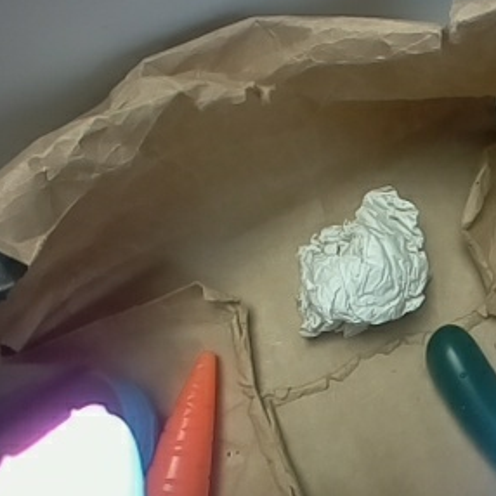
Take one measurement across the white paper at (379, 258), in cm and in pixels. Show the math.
Actual size ≈ 4.8 cm
Edge pixels: (301, 272), (426, 251)
Size in pixels = sqrt((426 - 301)^2 + (272 - 251)^2) = 127 px
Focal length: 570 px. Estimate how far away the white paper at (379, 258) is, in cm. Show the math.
Distance from the camera = focal length * actual size / size in pixels = 570 * 4.8 / 127 = 21.5 cm
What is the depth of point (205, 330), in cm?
23.2
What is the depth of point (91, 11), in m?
0.163
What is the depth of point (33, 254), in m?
0.149
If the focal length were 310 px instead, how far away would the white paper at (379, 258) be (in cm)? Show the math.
Distance from the camera = focal length * actual size / size in pixels = 310 * 4.8 / 127 = 11.7 cm
